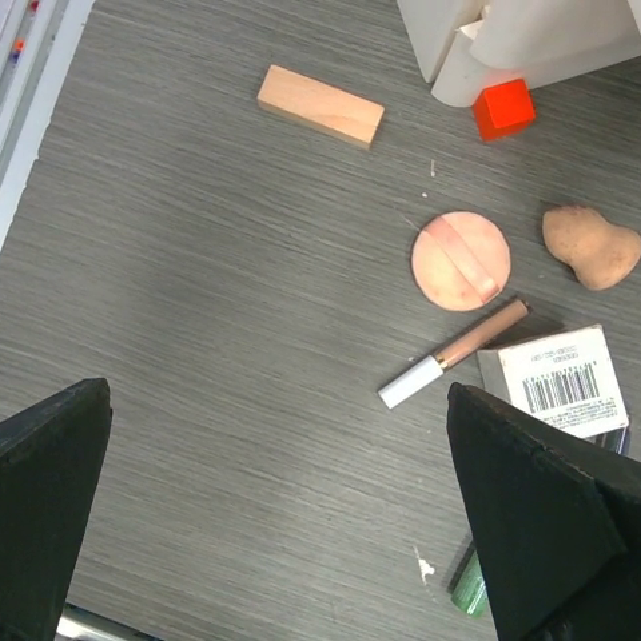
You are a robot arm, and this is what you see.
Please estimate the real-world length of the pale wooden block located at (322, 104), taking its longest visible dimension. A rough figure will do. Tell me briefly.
8cm.
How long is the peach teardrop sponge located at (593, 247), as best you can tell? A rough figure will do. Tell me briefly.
Best guess, 6cm.
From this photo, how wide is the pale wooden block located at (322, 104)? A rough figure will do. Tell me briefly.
It measures about 3cm.
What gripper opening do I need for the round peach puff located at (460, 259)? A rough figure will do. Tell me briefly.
My estimate is 6cm.
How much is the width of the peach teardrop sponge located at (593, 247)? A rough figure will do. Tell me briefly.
My estimate is 3cm.
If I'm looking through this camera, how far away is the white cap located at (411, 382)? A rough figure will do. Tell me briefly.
The depth is 34cm.
